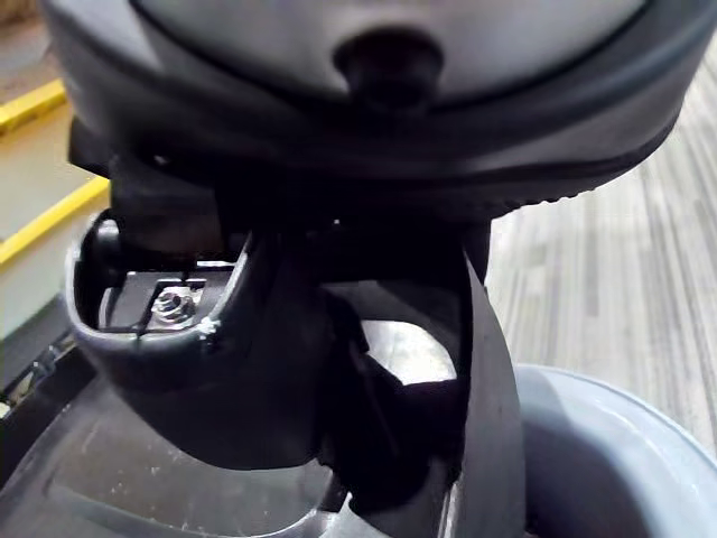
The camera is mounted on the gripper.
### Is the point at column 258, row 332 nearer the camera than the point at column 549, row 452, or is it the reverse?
the point at column 258, row 332

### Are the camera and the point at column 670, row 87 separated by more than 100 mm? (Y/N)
N

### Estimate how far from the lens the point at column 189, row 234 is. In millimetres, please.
about 62 mm

